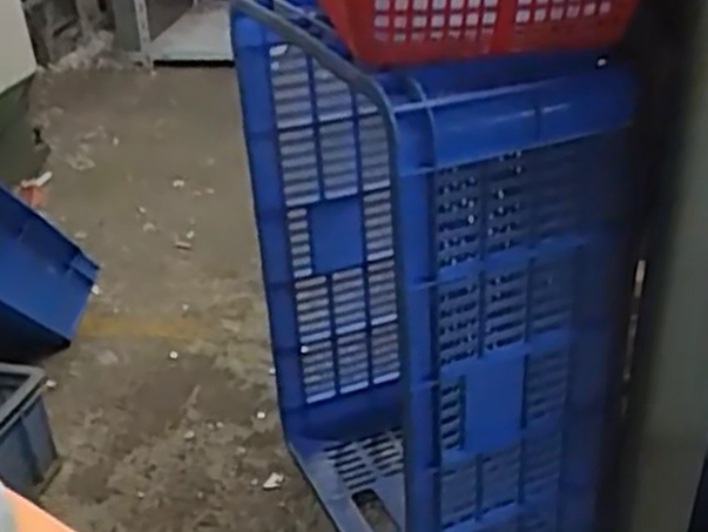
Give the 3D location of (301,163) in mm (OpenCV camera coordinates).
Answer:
(-64, -123, 1141)

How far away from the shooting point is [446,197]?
729 millimetres

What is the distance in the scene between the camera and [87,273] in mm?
1630

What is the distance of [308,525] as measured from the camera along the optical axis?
1.166 metres

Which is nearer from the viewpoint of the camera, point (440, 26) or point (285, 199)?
point (440, 26)

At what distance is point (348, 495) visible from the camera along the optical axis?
1.201 metres

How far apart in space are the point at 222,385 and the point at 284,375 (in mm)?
216

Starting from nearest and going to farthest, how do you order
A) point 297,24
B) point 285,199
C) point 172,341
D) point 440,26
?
point 440,26, point 297,24, point 285,199, point 172,341

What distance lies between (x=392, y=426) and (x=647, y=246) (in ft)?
1.893

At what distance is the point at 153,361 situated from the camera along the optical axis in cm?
152.3

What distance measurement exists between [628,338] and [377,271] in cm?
42.2

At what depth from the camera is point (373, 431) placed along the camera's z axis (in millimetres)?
1283

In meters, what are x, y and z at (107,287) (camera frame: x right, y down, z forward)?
(-0.483, 0.043, 1.840)

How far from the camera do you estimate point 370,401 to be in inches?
51.09

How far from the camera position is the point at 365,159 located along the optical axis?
1.152 metres

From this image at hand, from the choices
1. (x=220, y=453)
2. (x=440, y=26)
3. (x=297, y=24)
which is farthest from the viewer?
(x=220, y=453)

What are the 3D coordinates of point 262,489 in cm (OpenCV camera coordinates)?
(-12.3, 29.9, 122.7)

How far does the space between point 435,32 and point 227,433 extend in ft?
2.632

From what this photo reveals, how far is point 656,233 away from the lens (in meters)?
0.785

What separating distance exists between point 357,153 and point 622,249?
0.434 meters

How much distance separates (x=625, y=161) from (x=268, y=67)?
460 millimetres

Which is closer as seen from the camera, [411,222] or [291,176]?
[411,222]

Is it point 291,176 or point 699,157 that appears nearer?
point 699,157
